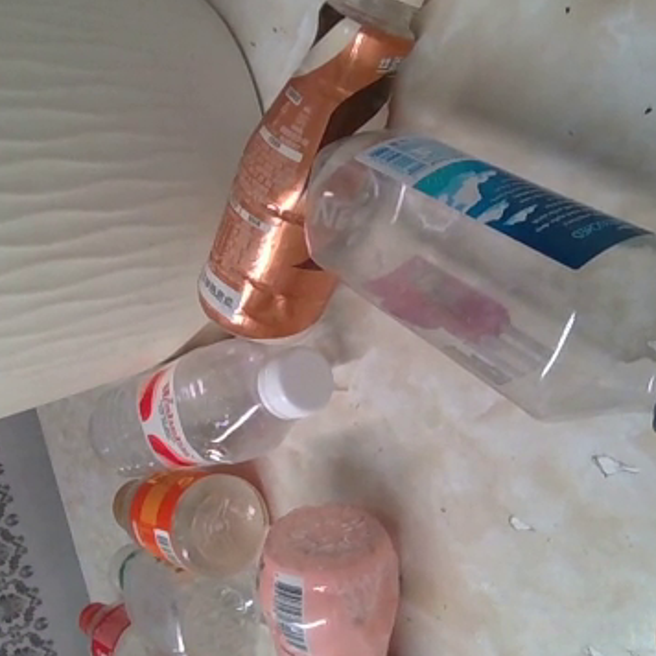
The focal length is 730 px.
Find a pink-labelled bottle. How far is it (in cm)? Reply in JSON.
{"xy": [330, 562], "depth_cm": 30.5}
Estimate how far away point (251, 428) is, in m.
0.360
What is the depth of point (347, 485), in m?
0.371
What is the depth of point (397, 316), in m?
0.247
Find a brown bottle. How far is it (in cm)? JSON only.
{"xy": [260, 286], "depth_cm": 29.9}
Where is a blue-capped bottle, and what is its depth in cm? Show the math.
Pixel: (548, 295)
Edges: (510, 396), (590, 208)
Span in pixels = √((590 − 510)² + (396 − 208)²) = 204 px
Real span ≈ 5.9 cm
Distance from the camera = focal length × real span ÷ span in pixels = 730 × 5.9 ÷ 204 = 21.1 cm
